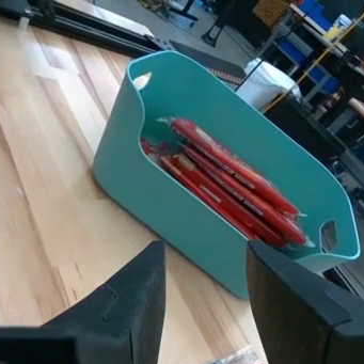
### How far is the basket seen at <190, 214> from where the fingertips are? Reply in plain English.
The basket seen at <190, 214> lies roughly 20.8 centimeters from the fingertips.

